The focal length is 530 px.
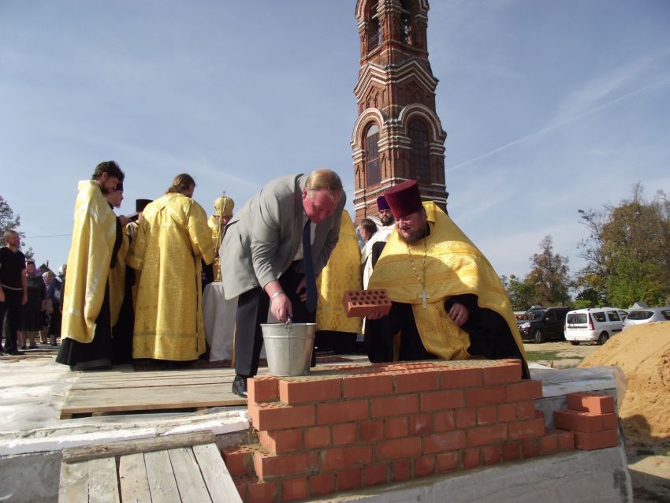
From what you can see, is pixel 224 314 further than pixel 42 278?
No

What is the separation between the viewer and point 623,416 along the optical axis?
6.72 meters

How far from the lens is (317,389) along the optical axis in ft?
7.53

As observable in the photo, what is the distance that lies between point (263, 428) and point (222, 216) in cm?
411

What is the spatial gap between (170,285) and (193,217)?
2.08 ft

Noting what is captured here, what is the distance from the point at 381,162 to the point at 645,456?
84.1 ft

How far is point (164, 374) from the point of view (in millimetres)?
3834

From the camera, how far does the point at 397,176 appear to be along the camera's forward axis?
2939cm

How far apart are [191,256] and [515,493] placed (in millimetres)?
3237

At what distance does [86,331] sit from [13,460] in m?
2.15

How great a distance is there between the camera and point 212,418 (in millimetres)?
2473

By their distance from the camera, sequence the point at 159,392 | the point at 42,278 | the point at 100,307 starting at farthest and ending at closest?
the point at 42,278 > the point at 100,307 > the point at 159,392

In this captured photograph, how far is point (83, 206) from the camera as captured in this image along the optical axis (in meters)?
4.39

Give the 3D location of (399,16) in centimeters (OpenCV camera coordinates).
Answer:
(382, -1393, 3134)

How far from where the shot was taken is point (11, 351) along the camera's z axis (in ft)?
23.8

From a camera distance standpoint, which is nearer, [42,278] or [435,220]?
[435,220]

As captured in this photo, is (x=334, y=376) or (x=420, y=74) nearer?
(x=334, y=376)

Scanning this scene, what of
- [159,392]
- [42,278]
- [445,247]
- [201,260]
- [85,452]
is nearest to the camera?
[85,452]

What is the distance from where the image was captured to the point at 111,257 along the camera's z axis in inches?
176

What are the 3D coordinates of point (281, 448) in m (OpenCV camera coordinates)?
(-0.22, 0.83, 2.23)

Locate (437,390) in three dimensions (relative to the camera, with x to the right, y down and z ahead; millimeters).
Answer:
(497, 678, 2570)

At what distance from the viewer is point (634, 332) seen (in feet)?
28.7

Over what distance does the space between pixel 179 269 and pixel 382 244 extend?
221 centimetres
